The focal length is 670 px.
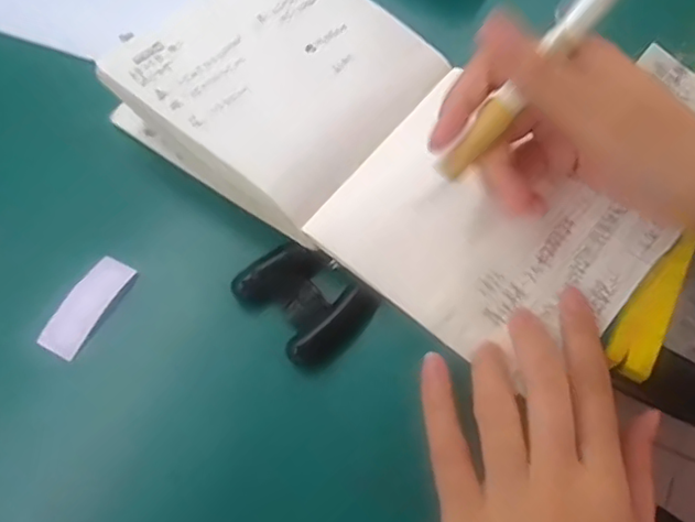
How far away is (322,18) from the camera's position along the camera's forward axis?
0.33 meters

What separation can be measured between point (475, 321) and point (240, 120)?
0.14m

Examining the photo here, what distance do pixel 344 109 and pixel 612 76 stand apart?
0.404 ft

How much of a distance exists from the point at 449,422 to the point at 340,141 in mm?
131

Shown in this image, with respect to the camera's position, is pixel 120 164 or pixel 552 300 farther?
pixel 120 164

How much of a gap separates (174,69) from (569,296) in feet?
0.66

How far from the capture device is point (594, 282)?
0.963 ft

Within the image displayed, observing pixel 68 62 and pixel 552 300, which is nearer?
pixel 552 300

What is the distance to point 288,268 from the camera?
30.4 centimetres

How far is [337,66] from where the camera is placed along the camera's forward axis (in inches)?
12.68

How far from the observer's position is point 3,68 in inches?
14.43

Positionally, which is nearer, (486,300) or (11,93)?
(486,300)

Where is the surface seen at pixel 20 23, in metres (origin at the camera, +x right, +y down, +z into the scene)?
(-0.174, -0.128, 0.371)

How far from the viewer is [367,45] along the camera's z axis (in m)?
0.33

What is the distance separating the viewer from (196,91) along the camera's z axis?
304 millimetres

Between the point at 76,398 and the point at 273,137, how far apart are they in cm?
14.4

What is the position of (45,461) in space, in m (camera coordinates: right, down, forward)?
(-0.120, 0.080, 0.295)

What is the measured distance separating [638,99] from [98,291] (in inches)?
9.41

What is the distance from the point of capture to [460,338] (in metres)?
0.29

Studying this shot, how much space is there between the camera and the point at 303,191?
0.29 metres

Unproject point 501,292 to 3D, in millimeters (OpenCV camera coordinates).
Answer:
(69, 13, 296)
